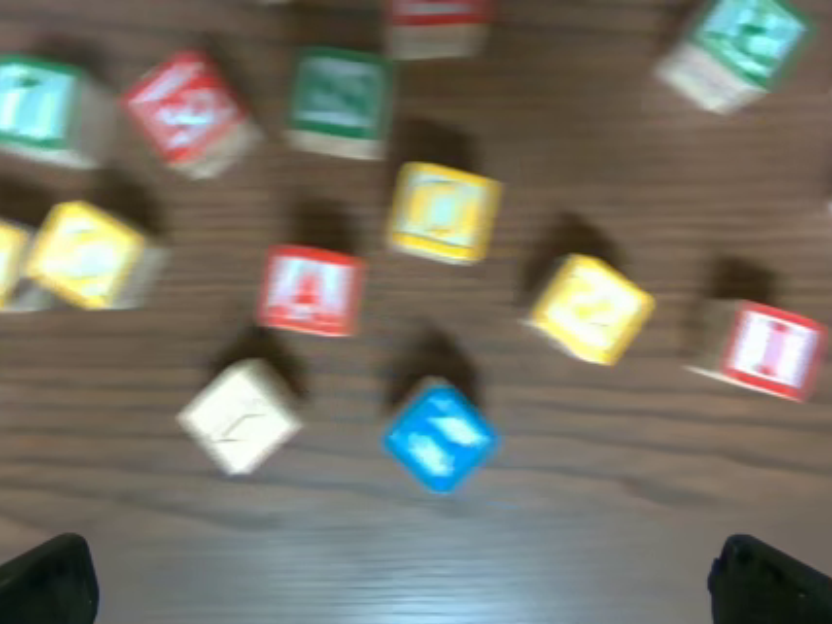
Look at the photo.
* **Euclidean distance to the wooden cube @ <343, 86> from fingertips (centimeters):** 17.7
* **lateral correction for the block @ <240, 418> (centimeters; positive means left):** +5.6
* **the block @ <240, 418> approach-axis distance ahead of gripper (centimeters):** 12.2
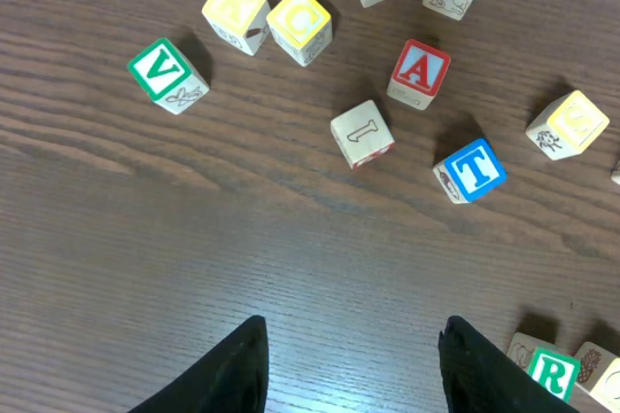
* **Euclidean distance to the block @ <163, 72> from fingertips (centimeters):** 20.7
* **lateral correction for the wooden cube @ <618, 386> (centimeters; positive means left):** -16.5
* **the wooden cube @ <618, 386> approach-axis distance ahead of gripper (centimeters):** 8.5
